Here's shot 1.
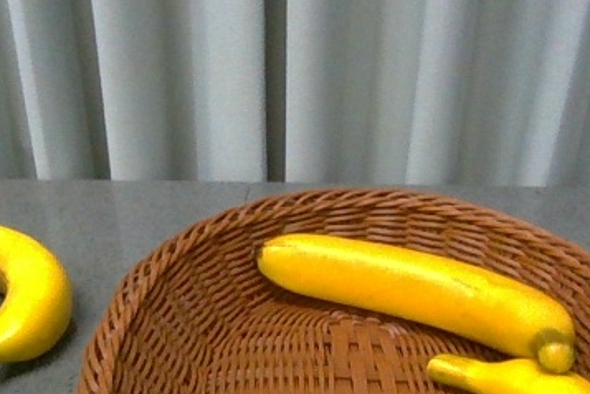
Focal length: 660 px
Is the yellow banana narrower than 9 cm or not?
Yes
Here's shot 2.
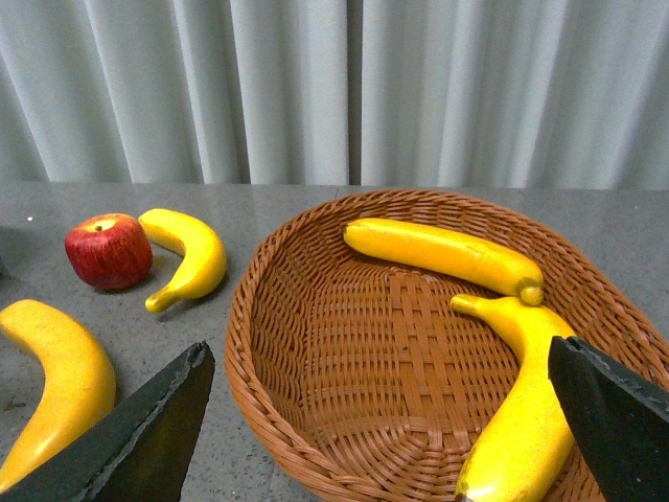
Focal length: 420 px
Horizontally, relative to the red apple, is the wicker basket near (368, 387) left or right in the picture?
Right
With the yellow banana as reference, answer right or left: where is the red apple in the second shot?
Left
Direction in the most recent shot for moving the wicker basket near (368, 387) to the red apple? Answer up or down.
Up
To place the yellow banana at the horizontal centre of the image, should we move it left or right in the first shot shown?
Left
